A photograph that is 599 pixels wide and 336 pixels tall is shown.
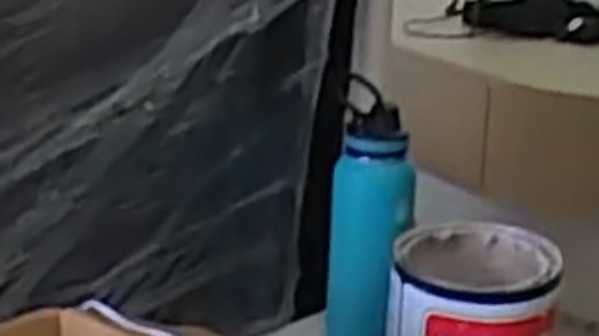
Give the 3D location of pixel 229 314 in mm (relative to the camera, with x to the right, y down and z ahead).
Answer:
(-78, 163, 1406)

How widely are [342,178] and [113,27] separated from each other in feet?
1.087

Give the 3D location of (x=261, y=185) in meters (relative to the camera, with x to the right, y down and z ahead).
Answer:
(-0.041, 0.019, 1.366)

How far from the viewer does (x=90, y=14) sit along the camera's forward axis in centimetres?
113.0

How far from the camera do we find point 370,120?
134.1 cm

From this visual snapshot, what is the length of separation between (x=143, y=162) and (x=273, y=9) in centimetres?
21.2

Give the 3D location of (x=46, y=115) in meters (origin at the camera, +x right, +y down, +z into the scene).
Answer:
(-0.231, -0.048, 1.138)

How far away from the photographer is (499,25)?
2854mm

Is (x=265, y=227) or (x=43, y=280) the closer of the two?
(x=43, y=280)

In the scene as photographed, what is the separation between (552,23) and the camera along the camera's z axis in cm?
288.7

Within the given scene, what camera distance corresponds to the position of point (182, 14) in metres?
1.188

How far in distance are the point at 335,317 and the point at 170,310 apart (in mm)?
184

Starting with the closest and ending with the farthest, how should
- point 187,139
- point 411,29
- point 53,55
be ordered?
point 53,55
point 187,139
point 411,29

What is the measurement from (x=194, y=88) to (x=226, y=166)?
0.361 feet

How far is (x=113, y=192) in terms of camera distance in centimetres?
122.0

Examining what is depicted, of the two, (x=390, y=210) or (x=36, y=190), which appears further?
(x=390, y=210)

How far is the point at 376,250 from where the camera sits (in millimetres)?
1359

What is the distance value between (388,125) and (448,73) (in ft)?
3.228

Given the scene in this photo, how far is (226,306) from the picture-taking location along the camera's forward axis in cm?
139.6

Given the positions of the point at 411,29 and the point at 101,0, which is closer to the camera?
the point at 101,0

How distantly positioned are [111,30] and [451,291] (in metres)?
0.392

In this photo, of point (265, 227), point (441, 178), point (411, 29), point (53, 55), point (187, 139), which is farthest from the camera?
point (411, 29)

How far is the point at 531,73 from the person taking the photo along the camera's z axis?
2.436 metres
